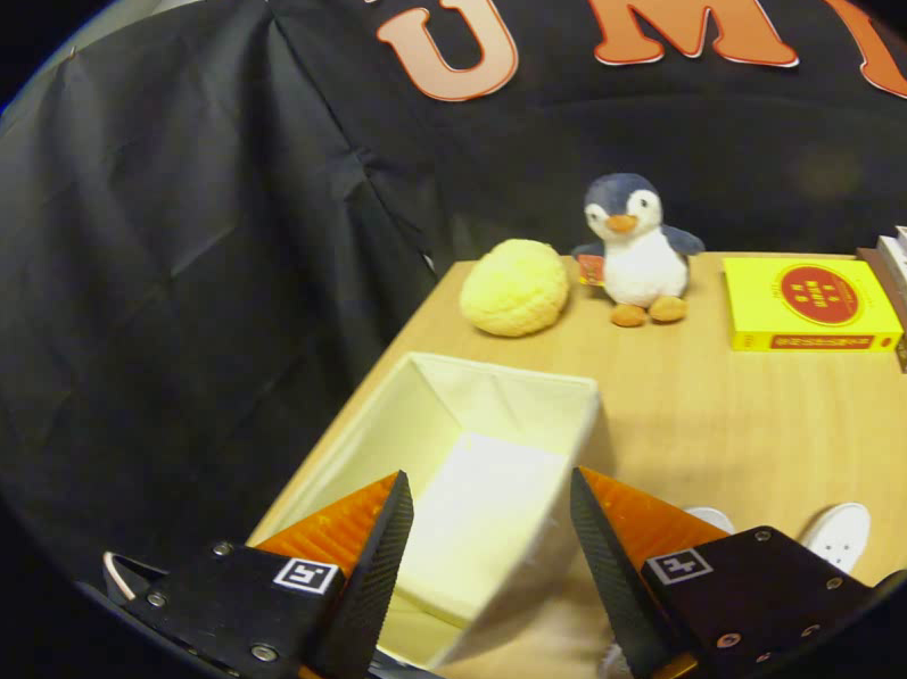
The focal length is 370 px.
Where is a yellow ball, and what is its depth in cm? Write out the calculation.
Location: (513, 287)
Opposite edges: (469, 272), (567, 305)
Size in the image = sqrt((567 - 469)**2 + (305 - 272)**2) = 103 px
True size ~ 15.0 cm
Depth = focal length * true size / size in the image = 370 * 15.0 / 103 = 53.9 cm
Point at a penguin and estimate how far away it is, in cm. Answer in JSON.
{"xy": [637, 251], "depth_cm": 44.9}
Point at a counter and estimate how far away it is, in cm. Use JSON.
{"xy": [744, 424], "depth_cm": 30.8}
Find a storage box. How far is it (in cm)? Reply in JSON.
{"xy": [472, 469], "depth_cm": 38.8}
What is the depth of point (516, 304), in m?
0.503
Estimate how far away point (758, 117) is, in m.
0.384
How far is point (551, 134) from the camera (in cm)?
63.9
